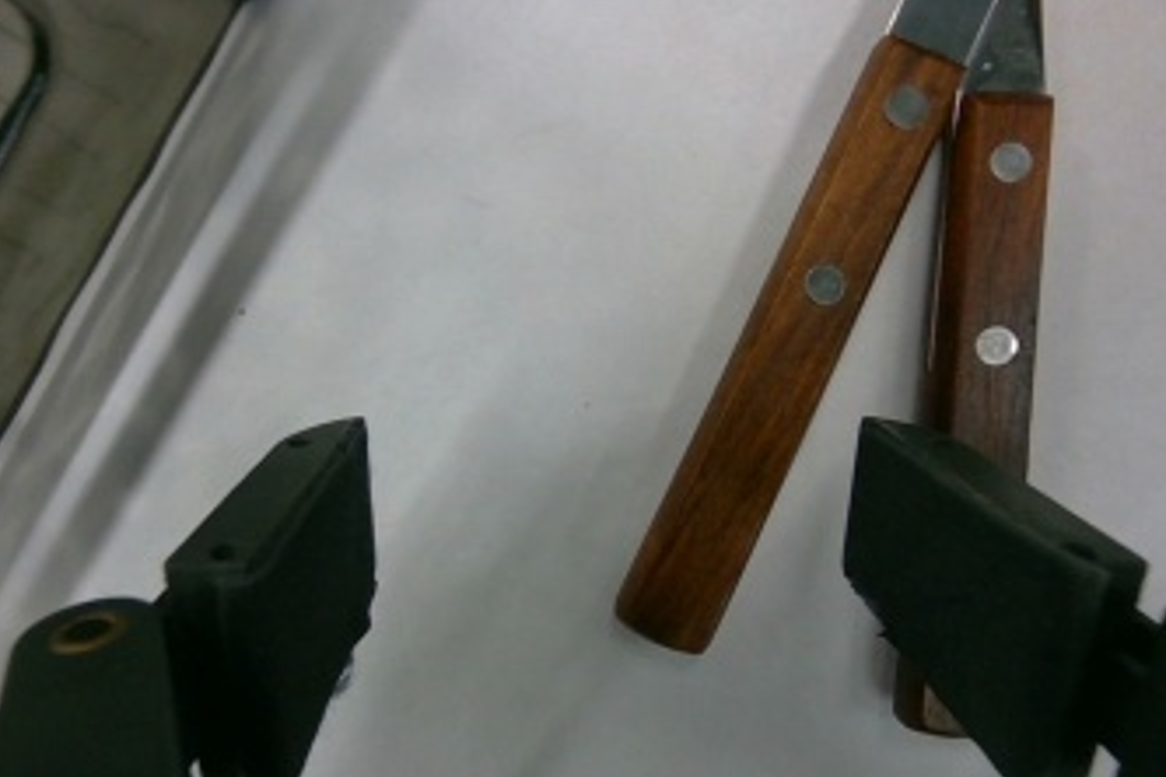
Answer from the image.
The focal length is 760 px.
required jaw opening for the knife handle at (681, 579) = 0.5 inches
the knife handle at (681, 579) estimated length = 3.8 inches
range to the knife handle at (681, 579) = 4.7 inches
